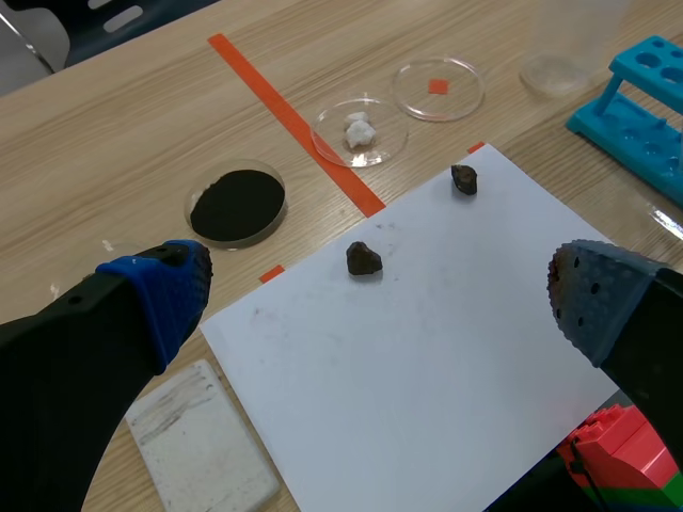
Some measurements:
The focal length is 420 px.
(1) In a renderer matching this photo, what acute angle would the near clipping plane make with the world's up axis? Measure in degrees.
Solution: Roughly 60°.
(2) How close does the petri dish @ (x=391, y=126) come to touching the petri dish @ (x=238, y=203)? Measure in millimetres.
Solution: Roughly 46mm.
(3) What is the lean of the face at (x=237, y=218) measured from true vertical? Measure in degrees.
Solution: Roughly 88°.
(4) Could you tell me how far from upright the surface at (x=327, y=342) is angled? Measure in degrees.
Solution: Roughly 90°.
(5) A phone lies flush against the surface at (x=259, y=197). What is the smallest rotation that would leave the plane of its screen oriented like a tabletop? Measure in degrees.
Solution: Roughly 2°.
